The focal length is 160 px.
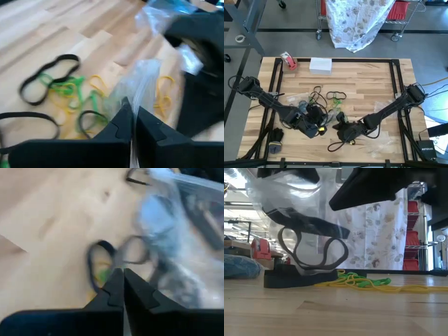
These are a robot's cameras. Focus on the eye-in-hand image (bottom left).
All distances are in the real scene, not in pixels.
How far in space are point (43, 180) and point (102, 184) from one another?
111mm

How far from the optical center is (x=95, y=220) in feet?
0.844

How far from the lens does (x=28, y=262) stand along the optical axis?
0.176m

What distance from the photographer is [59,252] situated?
0.665 ft

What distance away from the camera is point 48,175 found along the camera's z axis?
8.84 inches

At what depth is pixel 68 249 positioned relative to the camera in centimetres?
21.2

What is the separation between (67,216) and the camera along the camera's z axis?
0.225m

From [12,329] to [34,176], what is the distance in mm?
225

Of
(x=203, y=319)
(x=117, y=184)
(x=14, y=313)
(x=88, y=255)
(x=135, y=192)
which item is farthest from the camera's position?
(x=135, y=192)

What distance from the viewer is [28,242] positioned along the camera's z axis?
0.182 meters

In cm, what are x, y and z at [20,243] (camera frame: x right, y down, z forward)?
(-10.1, -1.0, 17.7)

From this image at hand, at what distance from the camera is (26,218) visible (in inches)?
7.39

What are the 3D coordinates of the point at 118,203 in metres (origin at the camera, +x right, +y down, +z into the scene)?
(0.013, -0.094, 0.309)

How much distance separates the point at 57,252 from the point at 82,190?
0.383 ft

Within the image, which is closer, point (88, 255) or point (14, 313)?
point (14, 313)

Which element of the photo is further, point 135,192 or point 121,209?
point 135,192

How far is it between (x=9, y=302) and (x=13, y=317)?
0.485ft

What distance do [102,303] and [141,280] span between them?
0.103 feet

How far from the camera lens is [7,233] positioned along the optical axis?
0.171 metres

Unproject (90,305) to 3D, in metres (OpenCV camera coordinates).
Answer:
(-0.008, 0.020, 0.061)

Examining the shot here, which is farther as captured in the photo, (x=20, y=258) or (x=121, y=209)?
(x=121, y=209)

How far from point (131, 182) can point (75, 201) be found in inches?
6.69

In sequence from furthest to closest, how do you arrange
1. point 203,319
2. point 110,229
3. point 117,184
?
1. point 117,184
2. point 110,229
3. point 203,319
